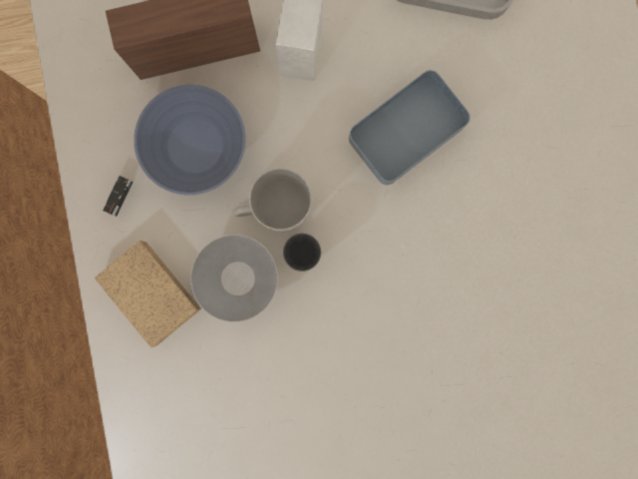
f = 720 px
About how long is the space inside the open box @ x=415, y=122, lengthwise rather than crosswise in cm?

16

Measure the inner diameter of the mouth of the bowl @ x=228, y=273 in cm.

12

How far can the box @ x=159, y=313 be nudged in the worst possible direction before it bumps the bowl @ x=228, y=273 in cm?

1

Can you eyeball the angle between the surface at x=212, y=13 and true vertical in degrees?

90

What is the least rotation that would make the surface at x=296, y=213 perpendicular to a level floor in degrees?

90

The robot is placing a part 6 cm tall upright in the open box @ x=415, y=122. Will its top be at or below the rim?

No

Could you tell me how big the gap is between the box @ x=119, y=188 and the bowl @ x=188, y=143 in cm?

4

